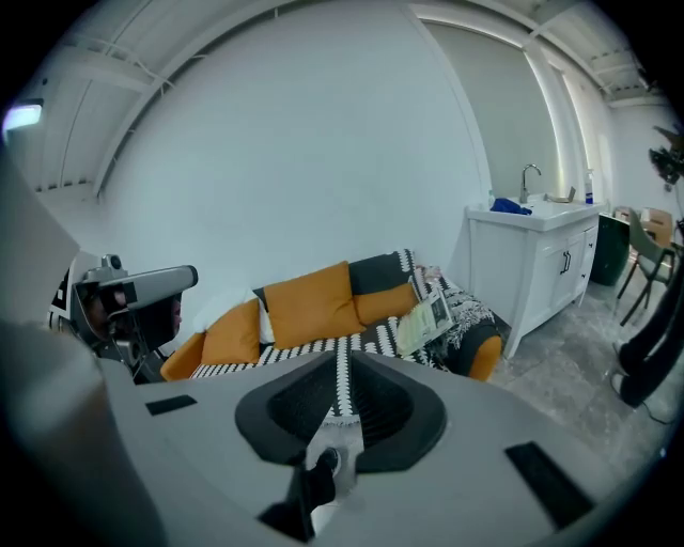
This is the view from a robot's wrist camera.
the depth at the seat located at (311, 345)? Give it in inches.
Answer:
30.2 in
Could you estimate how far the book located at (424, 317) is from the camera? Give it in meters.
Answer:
0.530 m
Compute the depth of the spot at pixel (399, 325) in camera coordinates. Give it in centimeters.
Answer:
66.0 cm
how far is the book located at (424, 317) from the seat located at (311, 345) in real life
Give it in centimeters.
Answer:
55.2 cm
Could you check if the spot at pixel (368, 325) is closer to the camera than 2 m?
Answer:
yes
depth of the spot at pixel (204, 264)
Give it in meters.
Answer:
1.030 m
